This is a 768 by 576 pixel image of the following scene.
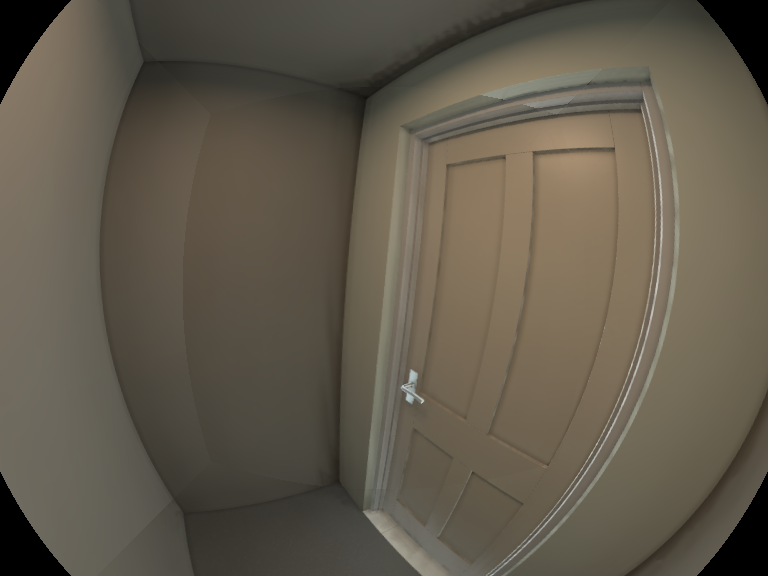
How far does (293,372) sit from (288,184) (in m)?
0.829

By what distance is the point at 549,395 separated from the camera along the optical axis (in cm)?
55.0

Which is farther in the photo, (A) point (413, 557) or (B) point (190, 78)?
(A) point (413, 557)

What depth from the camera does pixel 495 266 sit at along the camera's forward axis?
70.6cm

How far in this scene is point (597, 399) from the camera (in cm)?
42.7

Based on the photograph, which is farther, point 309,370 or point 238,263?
point 309,370

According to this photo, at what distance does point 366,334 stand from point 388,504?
1094 millimetres

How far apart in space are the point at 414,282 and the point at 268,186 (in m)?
0.690

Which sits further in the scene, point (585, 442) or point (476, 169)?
point (476, 169)

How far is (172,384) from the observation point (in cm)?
76.2

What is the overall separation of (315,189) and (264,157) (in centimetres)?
26.1

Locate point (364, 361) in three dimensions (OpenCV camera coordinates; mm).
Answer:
(-83, 313, 1061)

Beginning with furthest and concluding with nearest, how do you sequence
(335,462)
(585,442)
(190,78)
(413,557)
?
(335,462), (413,557), (190,78), (585,442)

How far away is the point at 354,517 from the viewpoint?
1.100 m

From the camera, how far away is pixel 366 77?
844 millimetres

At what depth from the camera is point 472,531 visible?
26.66 inches

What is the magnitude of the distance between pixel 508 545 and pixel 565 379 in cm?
72.1

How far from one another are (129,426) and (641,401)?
1.658 m

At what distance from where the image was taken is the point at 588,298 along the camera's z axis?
0.480m

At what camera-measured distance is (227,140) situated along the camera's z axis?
745mm

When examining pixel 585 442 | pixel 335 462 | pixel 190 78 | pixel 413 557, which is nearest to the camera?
pixel 585 442

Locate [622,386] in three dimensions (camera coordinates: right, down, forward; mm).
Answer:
(552, 228, 378)

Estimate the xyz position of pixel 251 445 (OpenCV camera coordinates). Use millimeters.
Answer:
(-671, 797, 1007)
